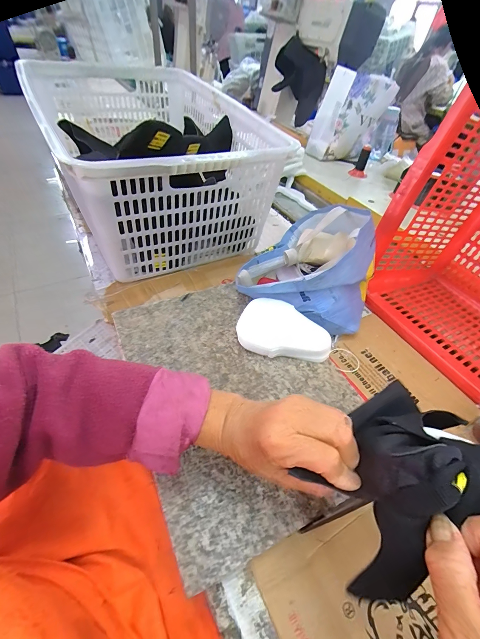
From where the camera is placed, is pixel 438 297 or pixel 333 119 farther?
pixel 333 119

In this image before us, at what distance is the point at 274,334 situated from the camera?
1.473 ft

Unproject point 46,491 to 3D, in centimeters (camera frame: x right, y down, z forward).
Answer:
(-24.6, 21.9, 36.6)

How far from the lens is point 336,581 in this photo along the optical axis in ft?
0.99

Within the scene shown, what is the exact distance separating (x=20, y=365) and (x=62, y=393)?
41 millimetres

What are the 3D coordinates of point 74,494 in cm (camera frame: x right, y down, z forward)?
(-21.9, 23.2, 38.0)

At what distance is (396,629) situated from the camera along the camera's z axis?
28.1 centimetres

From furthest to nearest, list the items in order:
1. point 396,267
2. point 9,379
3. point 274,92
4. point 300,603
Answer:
point 274,92
point 396,267
point 300,603
point 9,379

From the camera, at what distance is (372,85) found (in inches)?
38.61

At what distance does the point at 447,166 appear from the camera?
0.49 meters

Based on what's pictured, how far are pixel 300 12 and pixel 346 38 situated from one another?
10.51 inches

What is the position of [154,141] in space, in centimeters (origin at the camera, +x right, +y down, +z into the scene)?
(-12.5, -26.2, 42.2)

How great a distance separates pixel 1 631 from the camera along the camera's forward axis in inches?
6.17

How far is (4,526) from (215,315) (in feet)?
1.25

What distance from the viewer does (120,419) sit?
0.25 metres

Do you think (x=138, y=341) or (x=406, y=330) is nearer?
(x=138, y=341)

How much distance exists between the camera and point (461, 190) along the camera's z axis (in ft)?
1.81

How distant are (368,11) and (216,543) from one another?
5.096 feet

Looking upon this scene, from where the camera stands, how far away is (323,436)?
20.3cm

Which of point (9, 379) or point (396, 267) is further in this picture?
point (396, 267)

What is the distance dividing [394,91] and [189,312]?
114.1cm

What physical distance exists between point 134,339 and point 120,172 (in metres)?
0.24

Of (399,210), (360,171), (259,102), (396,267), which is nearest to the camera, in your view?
(399,210)
